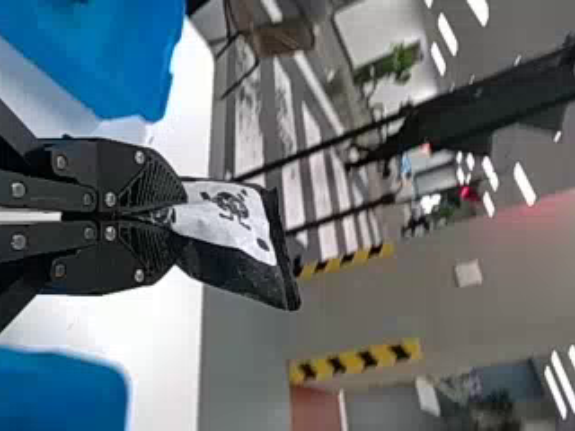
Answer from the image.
Range to the point at (383, 230) in metres?
7.40 m.
is the point at (371, 342) closer than 1.5 m to the camera
No.
i need the depth for the point at (214, 171)
I need it in metres.
2.32 m.
